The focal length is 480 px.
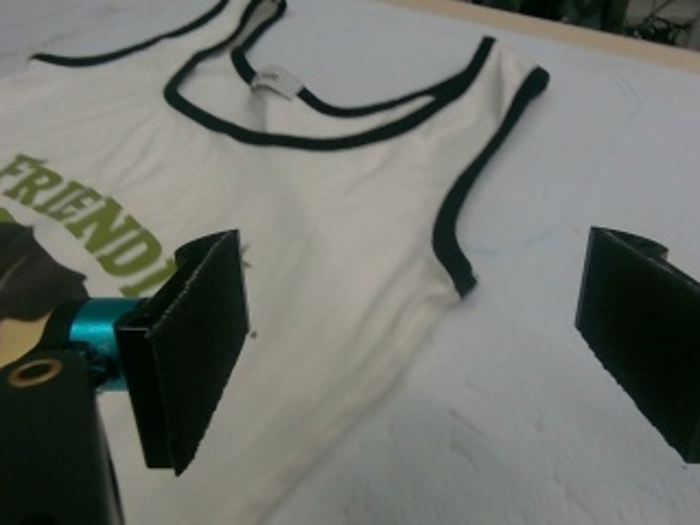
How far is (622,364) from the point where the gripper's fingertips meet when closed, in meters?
0.05

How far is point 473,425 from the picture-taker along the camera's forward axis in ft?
0.48

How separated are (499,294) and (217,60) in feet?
0.86

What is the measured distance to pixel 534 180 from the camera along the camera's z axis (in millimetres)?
220

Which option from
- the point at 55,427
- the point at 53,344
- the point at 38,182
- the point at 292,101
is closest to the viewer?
the point at 55,427

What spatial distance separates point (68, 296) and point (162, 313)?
0.14 m

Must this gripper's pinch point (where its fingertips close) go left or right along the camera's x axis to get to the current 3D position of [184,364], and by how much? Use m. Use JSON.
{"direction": "left", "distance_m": 0.039}

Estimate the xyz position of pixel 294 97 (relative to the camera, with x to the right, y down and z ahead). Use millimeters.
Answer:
(-33, -100, 288)

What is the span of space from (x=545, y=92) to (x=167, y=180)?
0.21 meters

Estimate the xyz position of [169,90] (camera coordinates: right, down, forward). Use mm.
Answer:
(-114, -108, 302)

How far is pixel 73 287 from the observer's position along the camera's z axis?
0.19 meters

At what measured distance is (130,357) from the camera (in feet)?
0.23

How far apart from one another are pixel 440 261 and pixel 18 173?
0.741ft

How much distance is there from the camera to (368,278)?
0.19m

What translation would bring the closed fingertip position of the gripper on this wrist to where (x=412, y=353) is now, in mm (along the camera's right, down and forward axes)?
(9, 25, 53)

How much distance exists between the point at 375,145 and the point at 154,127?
130 millimetres

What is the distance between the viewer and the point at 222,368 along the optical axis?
0.296 feet

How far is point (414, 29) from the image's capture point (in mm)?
343

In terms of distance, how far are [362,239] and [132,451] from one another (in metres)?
0.11

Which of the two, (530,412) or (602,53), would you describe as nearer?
(530,412)

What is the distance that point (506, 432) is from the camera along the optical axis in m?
0.14

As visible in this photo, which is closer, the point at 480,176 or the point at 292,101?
the point at 480,176

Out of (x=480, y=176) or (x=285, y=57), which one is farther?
(x=285, y=57)

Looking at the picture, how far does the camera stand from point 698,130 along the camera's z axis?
0.780 feet

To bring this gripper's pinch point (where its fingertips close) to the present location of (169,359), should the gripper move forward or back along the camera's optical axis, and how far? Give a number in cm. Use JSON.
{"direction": "back", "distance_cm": 4.0}

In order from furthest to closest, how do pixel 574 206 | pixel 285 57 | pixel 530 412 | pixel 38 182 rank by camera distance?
pixel 285 57, pixel 38 182, pixel 574 206, pixel 530 412

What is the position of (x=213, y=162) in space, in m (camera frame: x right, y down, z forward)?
(-0.070, -0.051, 0.248)
